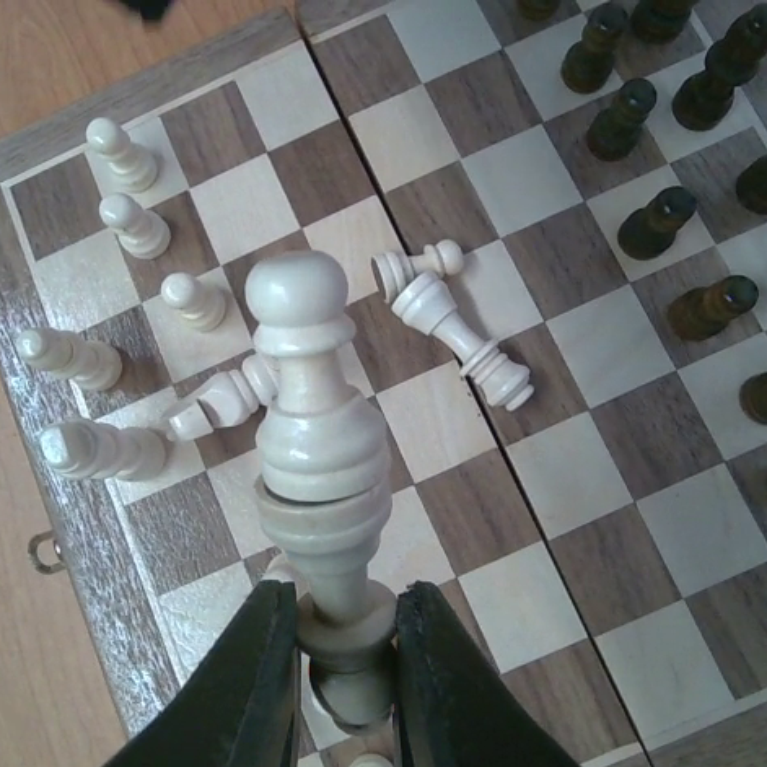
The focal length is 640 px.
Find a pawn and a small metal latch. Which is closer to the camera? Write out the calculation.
Pawn: at (650, 228), depth ≈ 18.5 cm
Small metal latch: at (41, 538), depth ≈ 21.7 cm
Depths: 18.5 < 21.7
Closer to the camera: pawn
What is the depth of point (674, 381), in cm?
19.5
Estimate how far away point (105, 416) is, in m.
0.212
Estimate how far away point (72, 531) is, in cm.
20.8
